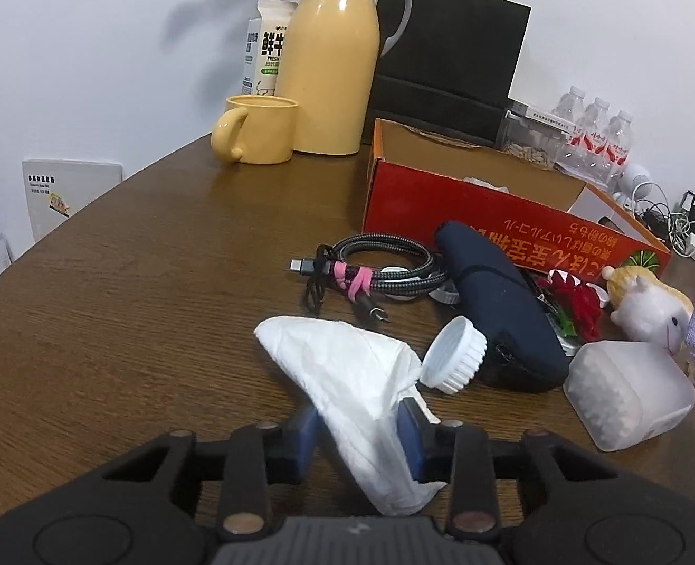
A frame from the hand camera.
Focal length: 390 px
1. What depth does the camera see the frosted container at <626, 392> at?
The camera is separated from the frosted container at <626, 392> by 17.0 centimetres.
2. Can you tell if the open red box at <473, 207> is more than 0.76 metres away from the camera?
no
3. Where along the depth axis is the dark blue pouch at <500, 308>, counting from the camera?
Seen from the camera, the dark blue pouch at <500, 308> lies at a depth of 20.7 centimetres.
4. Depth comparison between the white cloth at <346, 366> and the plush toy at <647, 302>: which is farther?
In this photo, of the white cloth at <346, 366> and the plush toy at <647, 302>, the more distant one is the plush toy.
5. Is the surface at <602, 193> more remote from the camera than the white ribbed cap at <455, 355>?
yes
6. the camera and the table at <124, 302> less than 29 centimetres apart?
yes
